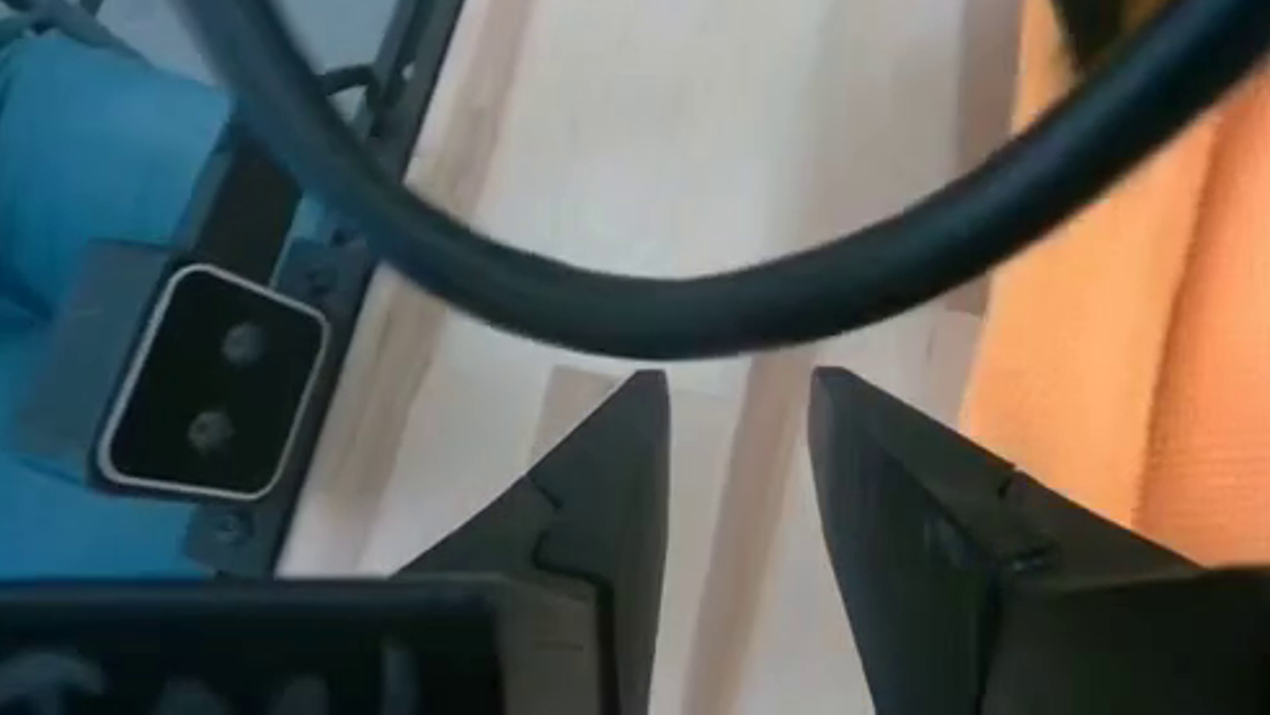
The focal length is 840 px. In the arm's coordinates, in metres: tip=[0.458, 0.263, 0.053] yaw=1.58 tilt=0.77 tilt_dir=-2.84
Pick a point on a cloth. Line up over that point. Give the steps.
Cloth: pixel (1227, 378)
Going straight down, the gripper lands at: (734, 394)
Gap right in the image ≈ 0.075 m
Gap up in the image ≈ 0.009 m
Image right, in the arm's axes = (cos(yaw), sin(yaw)) = (cos(1.58), sin(1.58)) = (-0.009, 1.000)
Image up, in the arm's axes = (-sin(yaw), cos(yaw)) = (-1.000, -0.009)
Move = gap right × image right + gap up × image up = 0.075 × (-0.009, 1.000) + 0.009 × (-1.000, -0.009) = (-0.010, 0.075) m
New position = tip + move = (0.458, 0.263) + (-0.010, 0.075) = (0.448, 0.338) m
Length of the move = √((-0.010)² + 0.075²) = 0.076 m
Already lined up (within 0.02 m)? 0.076 ≥ 0.02, so no
